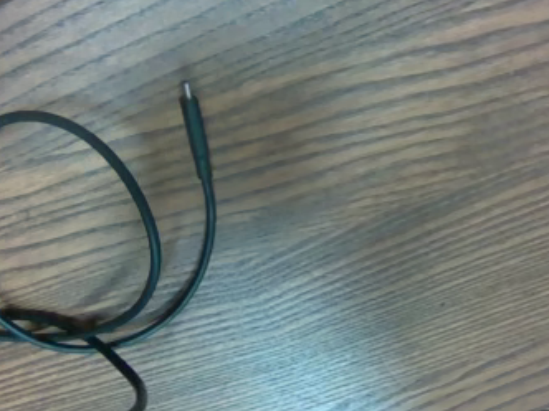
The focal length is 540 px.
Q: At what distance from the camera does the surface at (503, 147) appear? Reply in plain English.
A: The depth at the surface at (503, 147) is 23.8 centimeters.
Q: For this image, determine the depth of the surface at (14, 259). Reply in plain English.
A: The surface at (14, 259) lies at roughly 23.7 centimeters from the camera.
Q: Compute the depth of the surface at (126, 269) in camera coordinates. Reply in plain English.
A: The surface at (126, 269) has a depth from the camera of 24.2 centimeters.
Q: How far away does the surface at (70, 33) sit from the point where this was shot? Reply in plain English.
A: In this image, the depth of the surface at (70, 33) is roughly 21.5 centimeters.
